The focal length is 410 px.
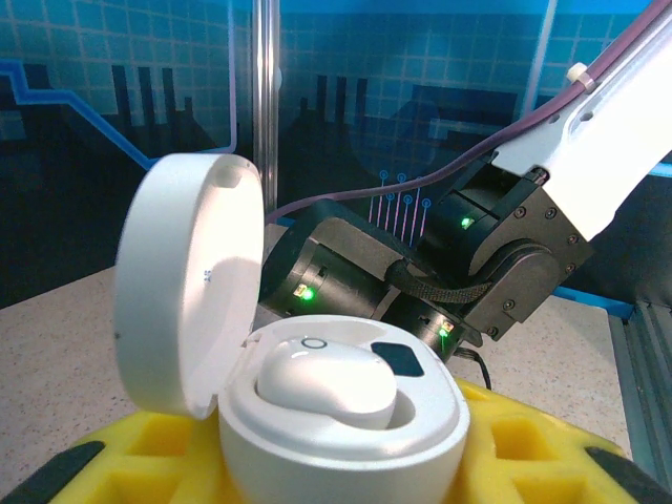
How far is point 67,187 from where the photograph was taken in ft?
1.830

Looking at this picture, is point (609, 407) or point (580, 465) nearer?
point (580, 465)

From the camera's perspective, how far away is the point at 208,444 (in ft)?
0.197

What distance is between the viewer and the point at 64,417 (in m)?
0.368

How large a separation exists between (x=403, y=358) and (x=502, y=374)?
0.444m

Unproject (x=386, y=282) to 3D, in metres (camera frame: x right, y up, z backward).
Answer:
(0.028, -0.017, -0.224)

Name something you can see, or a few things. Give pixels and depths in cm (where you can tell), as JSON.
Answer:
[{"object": "round white charging case", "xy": [347, 442], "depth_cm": 5.0}, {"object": "lid", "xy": [187, 296]}, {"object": "dark contact", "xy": [399, 359], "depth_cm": 7.4}]

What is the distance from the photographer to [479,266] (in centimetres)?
21.1

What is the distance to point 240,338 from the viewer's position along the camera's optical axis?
8.7 centimetres

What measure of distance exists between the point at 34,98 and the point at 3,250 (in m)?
0.193

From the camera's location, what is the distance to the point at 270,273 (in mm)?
228

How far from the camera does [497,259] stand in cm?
20.7

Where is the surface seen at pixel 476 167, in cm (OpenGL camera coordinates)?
(9.0, 5.4, -26.1)

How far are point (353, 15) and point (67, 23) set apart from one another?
44.5 centimetres

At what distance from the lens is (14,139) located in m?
0.490

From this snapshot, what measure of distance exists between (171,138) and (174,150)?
0.022m

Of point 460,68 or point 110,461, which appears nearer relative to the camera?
point 110,461

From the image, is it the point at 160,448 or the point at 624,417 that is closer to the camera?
the point at 160,448
